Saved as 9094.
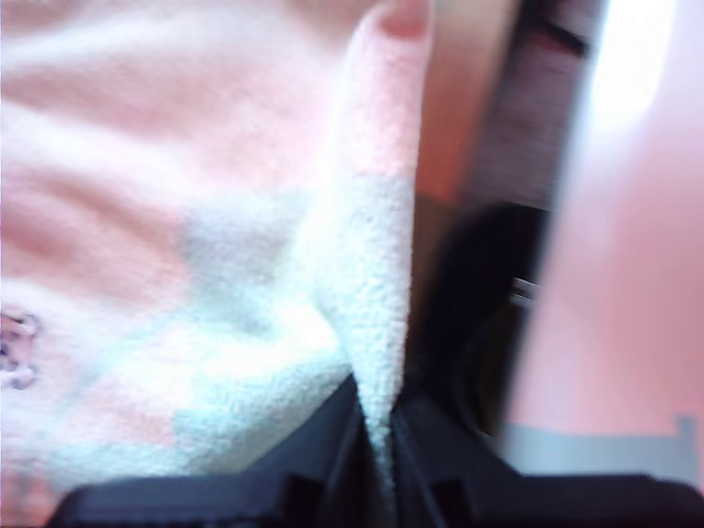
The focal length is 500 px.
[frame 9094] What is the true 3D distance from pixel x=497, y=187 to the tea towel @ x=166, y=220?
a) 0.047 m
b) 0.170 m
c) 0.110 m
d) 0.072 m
c
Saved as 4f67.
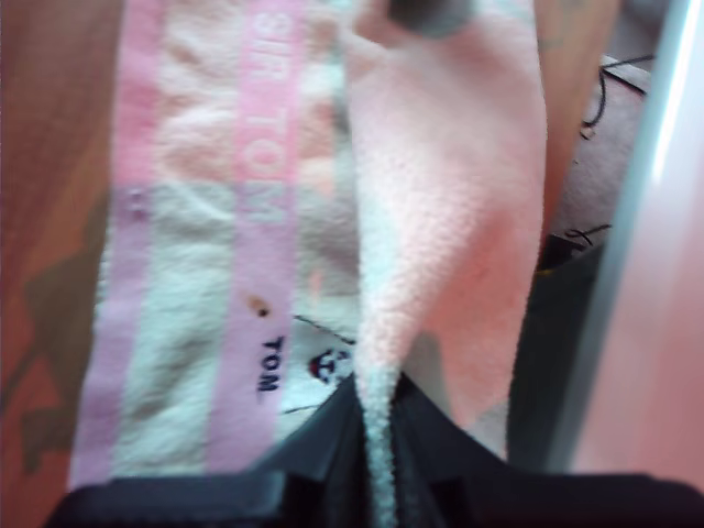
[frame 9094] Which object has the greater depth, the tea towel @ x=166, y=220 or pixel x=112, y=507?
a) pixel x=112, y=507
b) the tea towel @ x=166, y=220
b
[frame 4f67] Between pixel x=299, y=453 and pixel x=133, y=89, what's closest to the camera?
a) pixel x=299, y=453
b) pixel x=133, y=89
a
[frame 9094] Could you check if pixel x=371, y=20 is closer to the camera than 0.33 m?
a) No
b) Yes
b
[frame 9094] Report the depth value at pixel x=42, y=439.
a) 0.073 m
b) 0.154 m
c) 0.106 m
b
